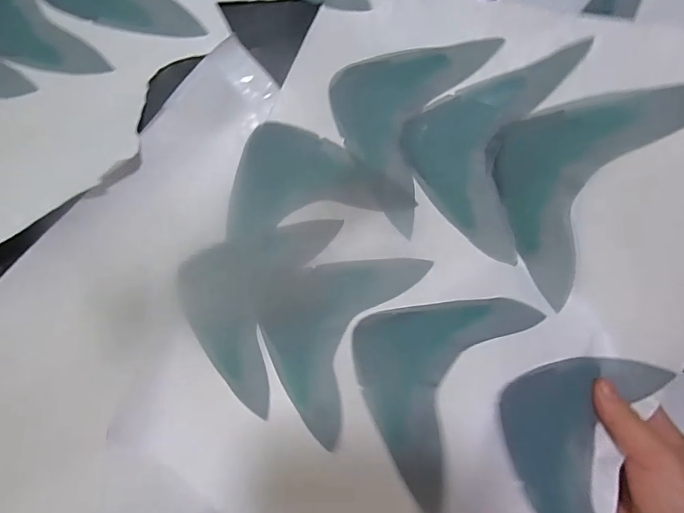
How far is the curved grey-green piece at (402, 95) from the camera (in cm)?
38.7
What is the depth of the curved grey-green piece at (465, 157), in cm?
37.6
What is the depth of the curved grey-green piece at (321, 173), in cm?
39.0
